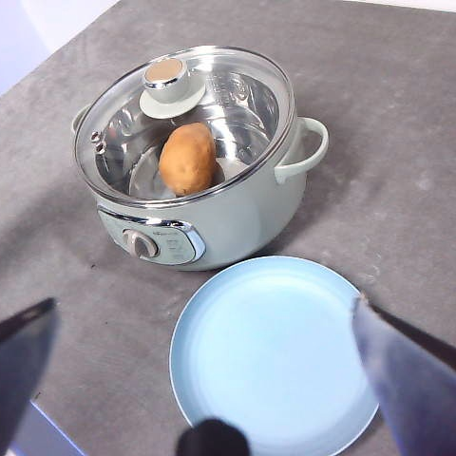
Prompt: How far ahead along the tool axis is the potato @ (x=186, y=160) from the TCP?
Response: Roughly 34.9 cm

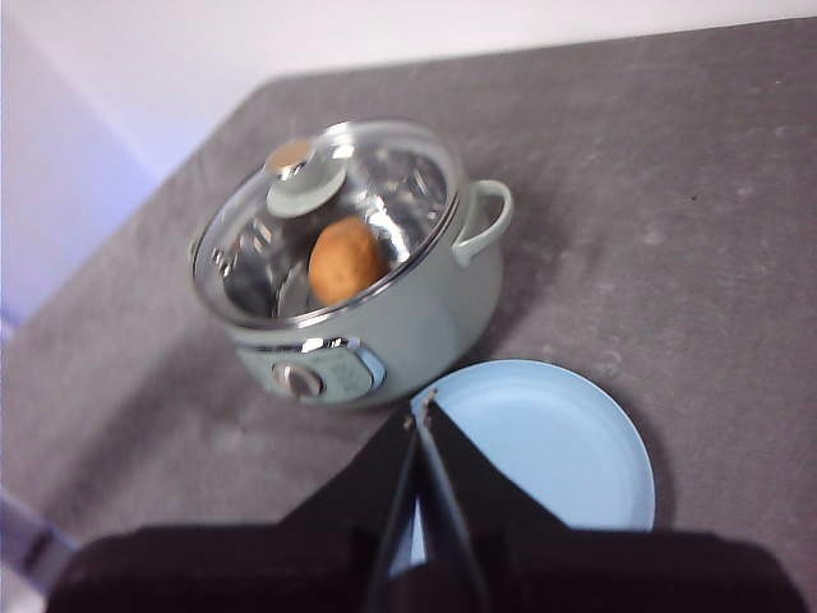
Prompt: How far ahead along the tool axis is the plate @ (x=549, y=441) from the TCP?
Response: Roughly 23.8 cm

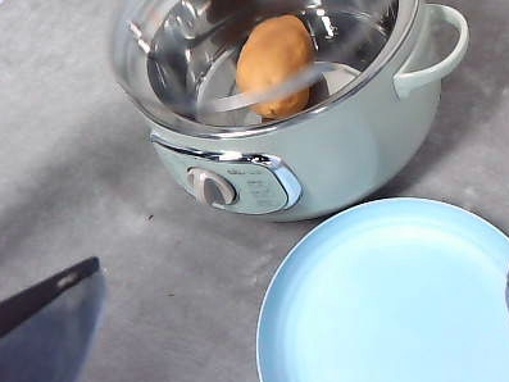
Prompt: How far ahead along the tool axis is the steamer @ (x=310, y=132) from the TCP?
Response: Roughly 24.6 cm

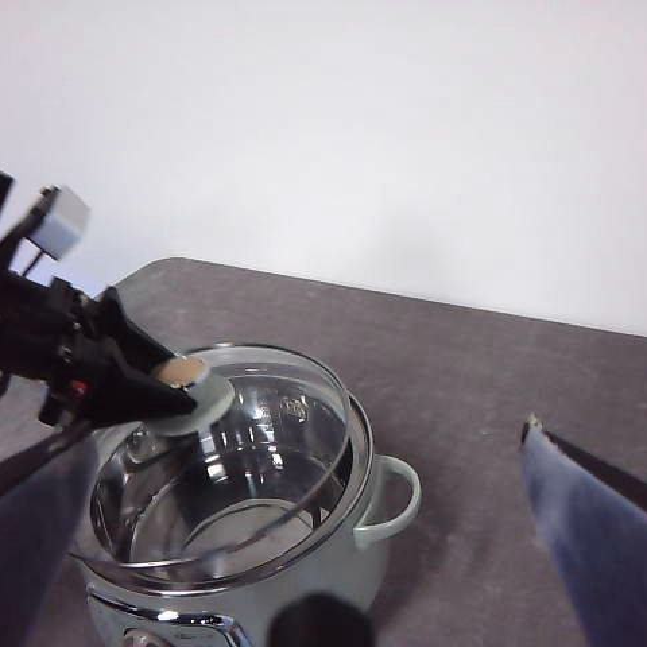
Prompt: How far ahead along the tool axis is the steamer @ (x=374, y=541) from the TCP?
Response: Roughly 21.9 cm

